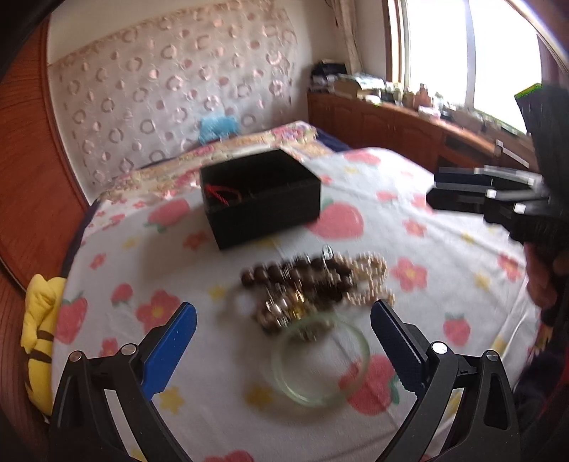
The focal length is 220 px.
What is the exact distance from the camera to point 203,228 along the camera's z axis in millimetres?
273

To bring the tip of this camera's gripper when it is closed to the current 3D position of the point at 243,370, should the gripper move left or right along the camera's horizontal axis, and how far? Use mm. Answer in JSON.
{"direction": "left", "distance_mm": 31}

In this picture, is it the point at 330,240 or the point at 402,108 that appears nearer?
the point at 330,240

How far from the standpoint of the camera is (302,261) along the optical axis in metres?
0.195

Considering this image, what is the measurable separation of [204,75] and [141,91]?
57.8 centimetres

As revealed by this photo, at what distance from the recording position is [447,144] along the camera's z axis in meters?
0.920

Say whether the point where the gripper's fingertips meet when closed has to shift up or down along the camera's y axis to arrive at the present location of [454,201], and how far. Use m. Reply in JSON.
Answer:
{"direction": "up", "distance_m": 0.062}

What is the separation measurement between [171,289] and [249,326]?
97 mm

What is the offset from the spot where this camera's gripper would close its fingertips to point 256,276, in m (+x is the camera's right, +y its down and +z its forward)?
(-0.023, -0.006, 0.052)

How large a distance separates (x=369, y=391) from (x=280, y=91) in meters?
2.281

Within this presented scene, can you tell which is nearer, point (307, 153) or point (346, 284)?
point (346, 284)

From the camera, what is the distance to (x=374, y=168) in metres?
0.367

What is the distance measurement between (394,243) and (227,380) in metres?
0.220

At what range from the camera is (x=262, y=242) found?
0.246 metres

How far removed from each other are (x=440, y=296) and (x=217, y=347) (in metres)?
0.214

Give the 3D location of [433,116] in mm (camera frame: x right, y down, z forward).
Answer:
(952, -802, 981)

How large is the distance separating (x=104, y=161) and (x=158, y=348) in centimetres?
225.1

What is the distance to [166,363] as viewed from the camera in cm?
6.9

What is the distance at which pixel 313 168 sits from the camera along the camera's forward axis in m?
0.375

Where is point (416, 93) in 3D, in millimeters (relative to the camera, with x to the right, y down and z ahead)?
(975, -1086, 1107)

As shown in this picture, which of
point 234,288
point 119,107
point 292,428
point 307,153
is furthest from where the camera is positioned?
point 119,107

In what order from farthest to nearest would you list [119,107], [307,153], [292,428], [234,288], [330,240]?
[119,107], [307,153], [330,240], [234,288], [292,428]

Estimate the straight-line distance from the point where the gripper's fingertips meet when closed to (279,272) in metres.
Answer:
0.050

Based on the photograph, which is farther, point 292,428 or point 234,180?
point 234,180

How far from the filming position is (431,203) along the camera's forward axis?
0.411 feet

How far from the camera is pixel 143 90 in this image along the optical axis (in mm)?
1230

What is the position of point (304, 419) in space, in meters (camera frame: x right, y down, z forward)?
(0.014, 0.124, 0.115)
